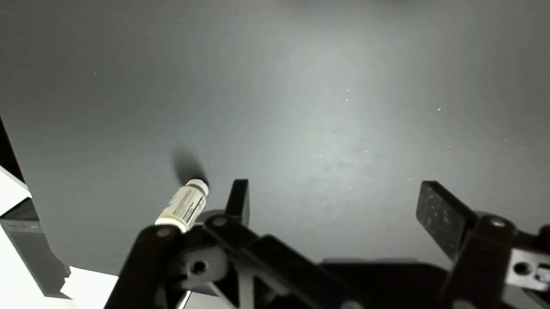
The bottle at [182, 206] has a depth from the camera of 0.474 metres.
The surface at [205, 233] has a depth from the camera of 0.110 metres.
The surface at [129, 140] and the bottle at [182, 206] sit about 0.153 metres from each other.
